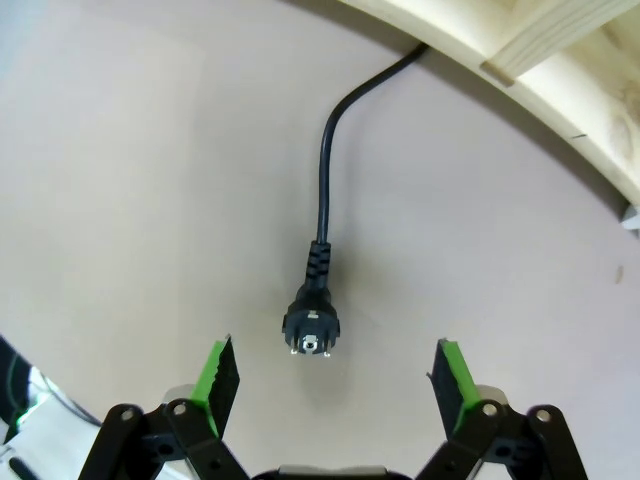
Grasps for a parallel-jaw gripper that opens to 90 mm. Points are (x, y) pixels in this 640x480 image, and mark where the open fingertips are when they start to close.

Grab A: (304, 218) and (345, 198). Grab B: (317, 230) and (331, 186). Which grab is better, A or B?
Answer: A

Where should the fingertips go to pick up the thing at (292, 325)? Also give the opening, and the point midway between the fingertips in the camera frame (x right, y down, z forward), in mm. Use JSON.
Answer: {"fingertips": [[301, 228], [346, 236]], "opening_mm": 30, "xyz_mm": [2, -11, 239]}

